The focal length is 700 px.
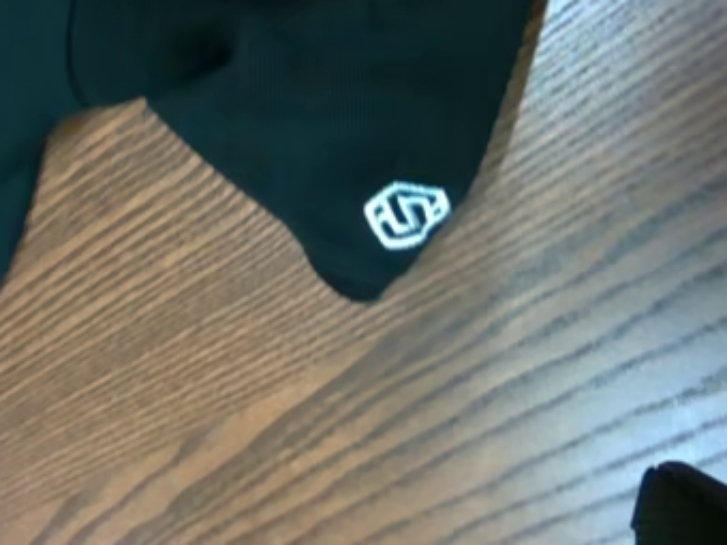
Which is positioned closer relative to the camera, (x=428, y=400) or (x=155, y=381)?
(x=428, y=400)

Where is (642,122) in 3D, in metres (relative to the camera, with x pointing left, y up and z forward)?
(-0.059, 0.032, 0.152)

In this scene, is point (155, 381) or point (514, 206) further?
point (155, 381)

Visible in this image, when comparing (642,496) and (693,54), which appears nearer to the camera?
(642,496)

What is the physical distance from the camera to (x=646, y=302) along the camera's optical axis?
16.5 centimetres

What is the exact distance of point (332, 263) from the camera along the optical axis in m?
0.165

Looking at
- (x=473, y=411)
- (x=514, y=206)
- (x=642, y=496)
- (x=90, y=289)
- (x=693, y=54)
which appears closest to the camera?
(x=642, y=496)

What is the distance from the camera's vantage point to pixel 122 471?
24.9 centimetres

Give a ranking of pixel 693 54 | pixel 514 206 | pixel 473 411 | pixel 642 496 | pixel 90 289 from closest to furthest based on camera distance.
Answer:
1. pixel 642 496
2. pixel 693 54
3. pixel 514 206
4. pixel 473 411
5. pixel 90 289

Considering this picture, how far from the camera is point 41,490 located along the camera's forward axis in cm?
27.0

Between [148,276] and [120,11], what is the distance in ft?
0.291

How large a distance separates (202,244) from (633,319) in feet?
0.385

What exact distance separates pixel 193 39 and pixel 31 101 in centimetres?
7.1

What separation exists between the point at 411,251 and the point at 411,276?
26 millimetres

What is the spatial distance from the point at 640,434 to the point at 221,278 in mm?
119

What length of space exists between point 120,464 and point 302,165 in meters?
0.154

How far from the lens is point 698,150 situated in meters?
0.150

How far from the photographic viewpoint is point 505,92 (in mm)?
144

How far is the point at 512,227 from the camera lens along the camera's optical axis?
0.169 meters

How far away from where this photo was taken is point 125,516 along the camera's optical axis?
0.842 feet

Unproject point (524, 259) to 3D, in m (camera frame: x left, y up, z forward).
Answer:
(-0.039, 0.003, 0.171)

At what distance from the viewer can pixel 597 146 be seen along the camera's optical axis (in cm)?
15.6

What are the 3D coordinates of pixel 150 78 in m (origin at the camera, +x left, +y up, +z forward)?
(0.049, 0.045, 0.154)
